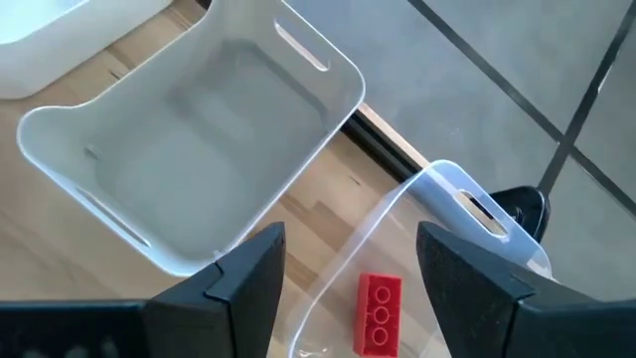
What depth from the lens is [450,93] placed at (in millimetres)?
1534

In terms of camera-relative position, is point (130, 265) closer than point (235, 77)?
Yes

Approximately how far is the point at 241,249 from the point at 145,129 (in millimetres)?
234

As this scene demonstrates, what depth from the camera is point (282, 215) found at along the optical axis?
28.8 cm

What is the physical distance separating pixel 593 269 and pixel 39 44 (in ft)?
6.81

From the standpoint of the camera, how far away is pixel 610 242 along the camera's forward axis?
1627mm

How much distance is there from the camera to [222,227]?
0.884 feet

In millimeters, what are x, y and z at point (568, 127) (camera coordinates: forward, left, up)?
(1743, -1342, 284)

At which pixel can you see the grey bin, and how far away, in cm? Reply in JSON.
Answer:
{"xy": [189, 149], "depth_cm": 27.5}

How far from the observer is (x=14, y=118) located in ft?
0.80

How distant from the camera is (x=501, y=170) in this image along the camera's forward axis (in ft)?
4.95

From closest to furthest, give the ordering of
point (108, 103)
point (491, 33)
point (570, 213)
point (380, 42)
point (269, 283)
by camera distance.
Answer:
point (269, 283), point (108, 103), point (380, 42), point (570, 213), point (491, 33)

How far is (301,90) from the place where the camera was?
312mm

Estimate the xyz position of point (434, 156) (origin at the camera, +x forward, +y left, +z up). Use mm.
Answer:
(1412, -488, 101)

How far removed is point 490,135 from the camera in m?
1.54

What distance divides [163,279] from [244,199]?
8.9 centimetres

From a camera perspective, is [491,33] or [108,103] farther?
[491,33]

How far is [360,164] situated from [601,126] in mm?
2196
